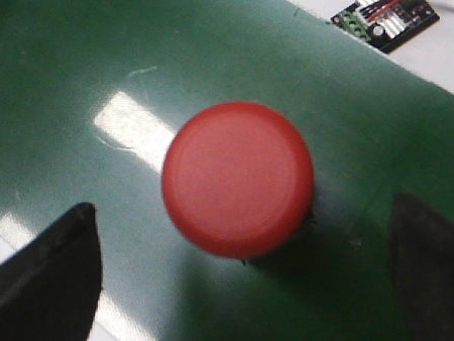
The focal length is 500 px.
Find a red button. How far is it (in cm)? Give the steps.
Position in the image: (237, 168)
Endpoints: (184, 234), (292, 126)
Apparent size = sqrt((292 - 184)**2 + (234 - 126)**2) = 153 px
Real size ~ 3.8 cm
Depth = focal length * real size / apparent size = 500 * 3.8 / 153 = 12.4 cm
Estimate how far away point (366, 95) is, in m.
0.20
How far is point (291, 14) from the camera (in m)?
0.21
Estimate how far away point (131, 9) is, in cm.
22.1
